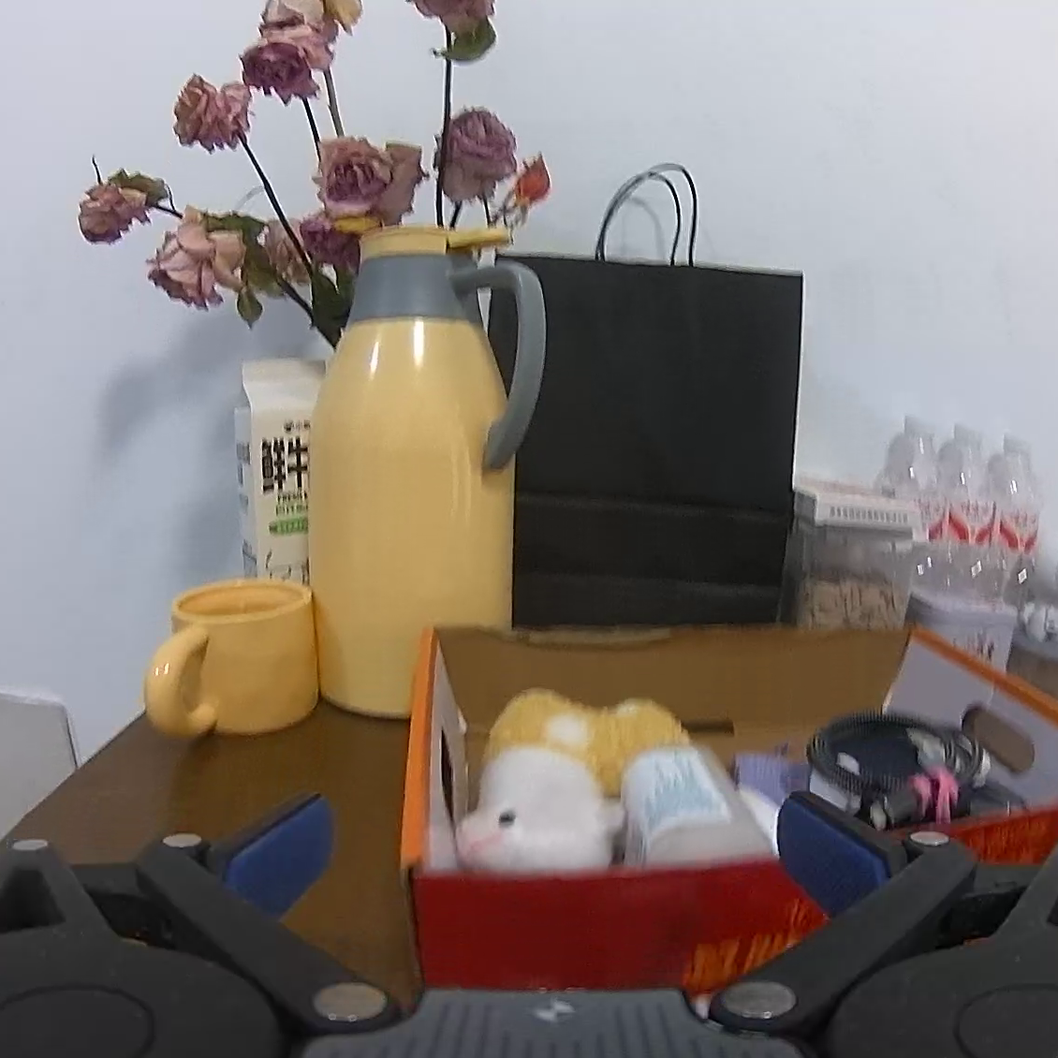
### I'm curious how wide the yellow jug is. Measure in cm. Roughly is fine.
13

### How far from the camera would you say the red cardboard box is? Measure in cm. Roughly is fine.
43

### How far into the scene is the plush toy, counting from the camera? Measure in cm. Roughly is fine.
26

